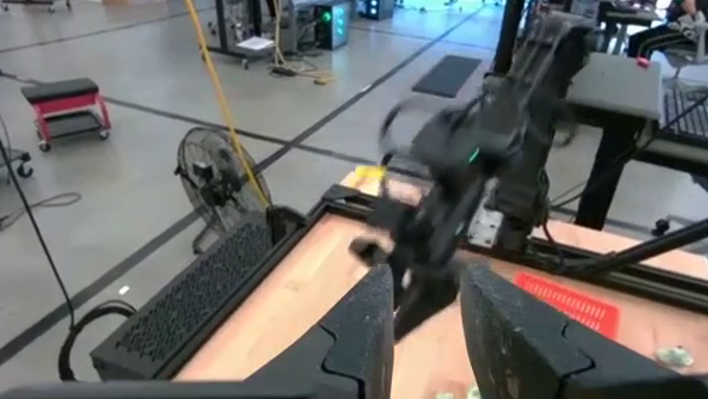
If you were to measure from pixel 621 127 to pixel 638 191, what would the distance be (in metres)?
1.976

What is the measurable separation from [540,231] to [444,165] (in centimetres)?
55.1

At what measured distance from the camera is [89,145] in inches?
120.80

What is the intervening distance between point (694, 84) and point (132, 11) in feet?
20.715

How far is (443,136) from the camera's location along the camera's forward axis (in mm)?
445

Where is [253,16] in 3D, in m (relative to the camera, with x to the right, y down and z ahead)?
(-1.101, -2.027, 5.074)

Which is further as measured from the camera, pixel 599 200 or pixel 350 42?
pixel 350 42

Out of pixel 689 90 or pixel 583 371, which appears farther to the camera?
pixel 689 90

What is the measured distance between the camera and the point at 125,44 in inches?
198.11

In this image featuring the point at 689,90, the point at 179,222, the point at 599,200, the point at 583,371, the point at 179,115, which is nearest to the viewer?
the point at 583,371

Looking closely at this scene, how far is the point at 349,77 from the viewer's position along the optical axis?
4.496 m

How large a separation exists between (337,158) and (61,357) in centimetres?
199.3

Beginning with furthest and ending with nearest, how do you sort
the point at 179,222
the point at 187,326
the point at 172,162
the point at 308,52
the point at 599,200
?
1. the point at 308,52
2. the point at 172,162
3. the point at 179,222
4. the point at 599,200
5. the point at 187,326

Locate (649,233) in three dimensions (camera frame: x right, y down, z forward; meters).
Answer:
(1.649, 0.192, 2.419)

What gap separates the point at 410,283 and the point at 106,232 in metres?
2.237

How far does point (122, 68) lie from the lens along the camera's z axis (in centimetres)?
435.9

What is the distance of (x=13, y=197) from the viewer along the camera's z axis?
2.536 metres

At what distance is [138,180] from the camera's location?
2.723 metres

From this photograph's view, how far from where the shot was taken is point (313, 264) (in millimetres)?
794

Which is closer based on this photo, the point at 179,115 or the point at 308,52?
the point at 179,115

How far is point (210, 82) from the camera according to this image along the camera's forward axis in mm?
4130

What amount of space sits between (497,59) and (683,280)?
80.5 cm

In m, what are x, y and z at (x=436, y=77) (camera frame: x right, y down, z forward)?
(0.839, -1.233, 4.563)
